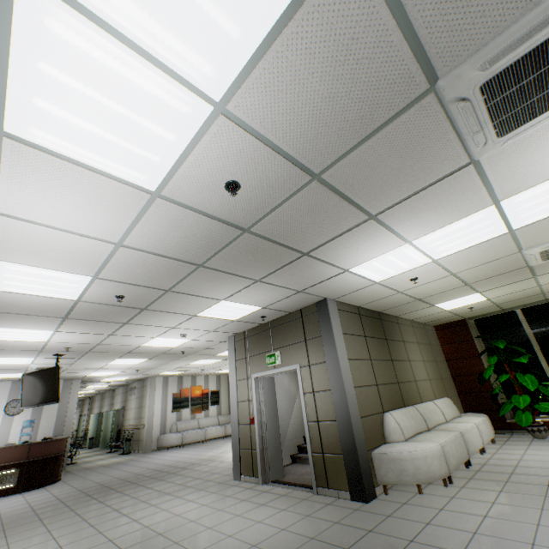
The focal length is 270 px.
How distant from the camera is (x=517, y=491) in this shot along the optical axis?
393 centimetres

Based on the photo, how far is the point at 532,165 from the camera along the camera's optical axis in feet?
8.50

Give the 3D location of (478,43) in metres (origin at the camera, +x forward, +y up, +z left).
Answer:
(1.59, 1.34, -1.18)

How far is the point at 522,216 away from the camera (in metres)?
3.43

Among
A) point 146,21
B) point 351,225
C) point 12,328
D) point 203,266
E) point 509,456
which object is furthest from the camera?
point 509,456

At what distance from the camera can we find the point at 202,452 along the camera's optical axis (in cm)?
1079

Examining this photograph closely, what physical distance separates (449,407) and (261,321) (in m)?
5.52

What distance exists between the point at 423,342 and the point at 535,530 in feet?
18.7

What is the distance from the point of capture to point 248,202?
8.63ft

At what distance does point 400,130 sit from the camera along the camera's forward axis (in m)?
2.07

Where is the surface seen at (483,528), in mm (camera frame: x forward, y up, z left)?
(3072, -2847, -2338)

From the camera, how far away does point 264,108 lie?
1801 millimetres

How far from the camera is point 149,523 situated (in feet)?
14.2

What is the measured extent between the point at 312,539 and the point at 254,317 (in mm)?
3785

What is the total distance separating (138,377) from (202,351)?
6.47 m

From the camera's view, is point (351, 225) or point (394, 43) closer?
point (394, 43)

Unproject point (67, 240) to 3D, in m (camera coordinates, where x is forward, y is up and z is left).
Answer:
(2.86, 0.35, 2.16)

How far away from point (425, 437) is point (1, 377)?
13.0 meters

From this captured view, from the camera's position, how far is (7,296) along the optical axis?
3.89 metres

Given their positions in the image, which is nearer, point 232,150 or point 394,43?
point 394,43

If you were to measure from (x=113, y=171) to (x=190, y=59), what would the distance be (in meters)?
1.07

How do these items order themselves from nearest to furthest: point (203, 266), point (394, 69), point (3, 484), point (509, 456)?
point (394, 69), point (203, 266), point (509, 456), point (3, 484)

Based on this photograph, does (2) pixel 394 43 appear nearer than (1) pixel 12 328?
Yes
